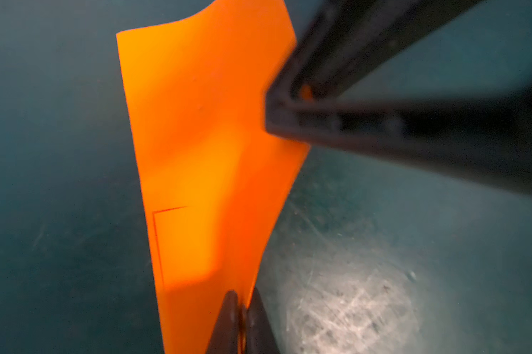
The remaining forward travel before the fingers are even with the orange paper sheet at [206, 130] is 0.054 metres.
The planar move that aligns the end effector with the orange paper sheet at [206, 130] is 0.017 metres left and 0.042 metres up.
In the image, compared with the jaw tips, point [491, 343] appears lower.
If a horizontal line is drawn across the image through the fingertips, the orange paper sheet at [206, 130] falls above it.
